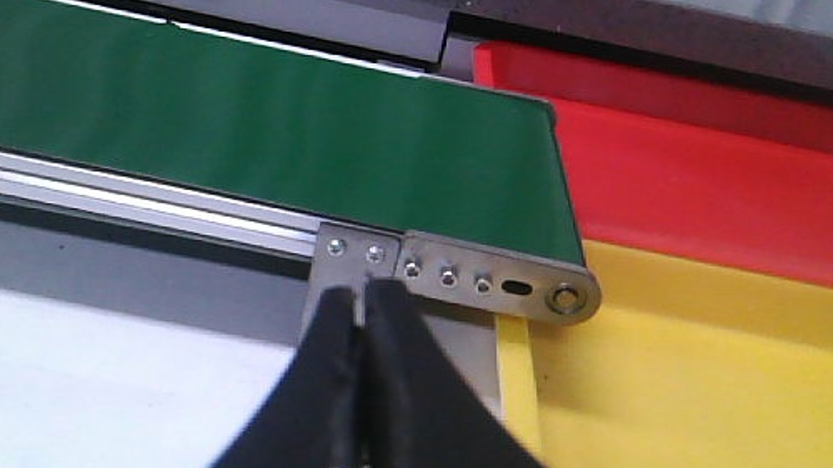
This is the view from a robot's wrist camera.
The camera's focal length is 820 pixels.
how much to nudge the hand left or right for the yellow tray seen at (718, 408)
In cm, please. Right by 15.5 centimetres.
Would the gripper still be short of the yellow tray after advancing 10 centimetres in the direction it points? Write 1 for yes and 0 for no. 1
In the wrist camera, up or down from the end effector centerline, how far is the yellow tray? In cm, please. Down by 17.4 centimetres.
